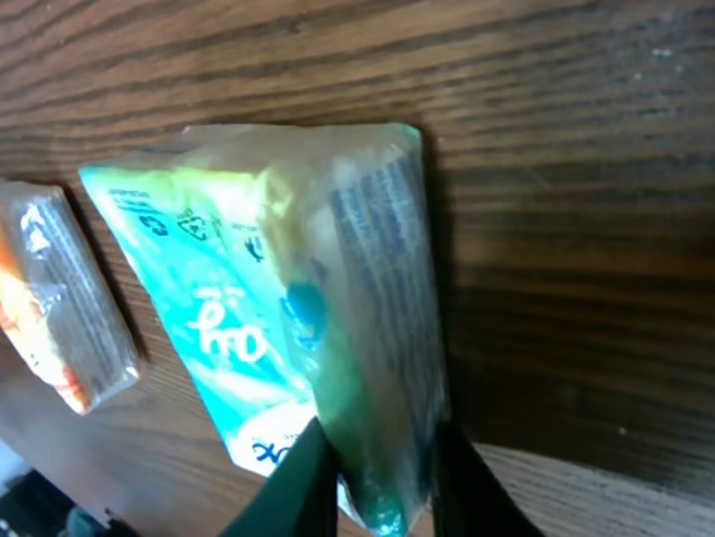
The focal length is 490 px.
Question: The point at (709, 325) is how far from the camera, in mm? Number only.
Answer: 58

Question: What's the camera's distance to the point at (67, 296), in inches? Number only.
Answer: 6.3

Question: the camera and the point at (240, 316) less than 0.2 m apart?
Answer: Yes.

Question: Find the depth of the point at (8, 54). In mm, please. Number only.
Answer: 139

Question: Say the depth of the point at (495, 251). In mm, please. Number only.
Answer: 73

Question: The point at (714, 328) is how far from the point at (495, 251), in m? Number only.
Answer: 0.031

